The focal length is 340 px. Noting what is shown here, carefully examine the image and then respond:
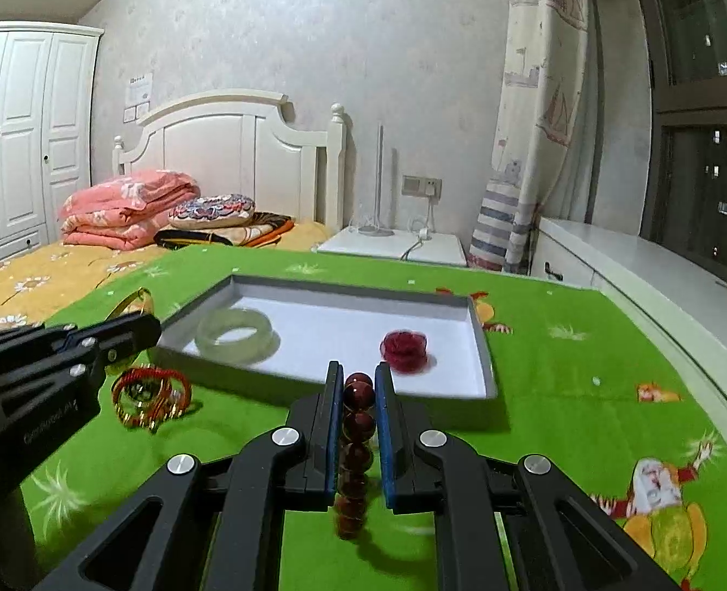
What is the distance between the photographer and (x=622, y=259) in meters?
0.474

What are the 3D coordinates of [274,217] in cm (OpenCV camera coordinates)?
(-38.4, -33.4, 138.9)

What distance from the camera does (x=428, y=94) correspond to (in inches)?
49.45

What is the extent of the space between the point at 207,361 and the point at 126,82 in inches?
94.41

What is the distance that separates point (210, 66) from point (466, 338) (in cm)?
189.3

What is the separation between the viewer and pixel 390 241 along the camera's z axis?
1.319 metres

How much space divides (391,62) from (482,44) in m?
0.422

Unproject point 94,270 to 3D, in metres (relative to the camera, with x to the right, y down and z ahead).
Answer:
(-0.997, -0.088, 0.949)

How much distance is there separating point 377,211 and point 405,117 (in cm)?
44.5

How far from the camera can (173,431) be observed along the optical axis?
0.203 metres

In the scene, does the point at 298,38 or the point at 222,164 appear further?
the point at 222,164

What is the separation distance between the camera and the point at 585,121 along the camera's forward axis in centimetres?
73.6

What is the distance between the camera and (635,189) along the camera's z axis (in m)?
0.782

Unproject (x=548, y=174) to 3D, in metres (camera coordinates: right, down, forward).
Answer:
(0.532, -0.343, 0.815)

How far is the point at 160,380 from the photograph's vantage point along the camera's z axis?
228mm

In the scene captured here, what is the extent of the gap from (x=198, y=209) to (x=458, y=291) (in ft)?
3.592

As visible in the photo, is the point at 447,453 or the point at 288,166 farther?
the point at 288,166

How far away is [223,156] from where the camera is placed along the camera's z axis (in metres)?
1.510

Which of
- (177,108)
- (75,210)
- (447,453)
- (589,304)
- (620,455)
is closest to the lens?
(447,453)

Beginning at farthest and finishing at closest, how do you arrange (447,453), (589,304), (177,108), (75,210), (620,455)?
(177,108) > (75,210) > (589,304) > (620,455) > (447,453)

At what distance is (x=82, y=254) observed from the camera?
1109 mm

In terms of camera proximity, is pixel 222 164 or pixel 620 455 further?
pixel 222 164

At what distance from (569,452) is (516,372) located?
103mm
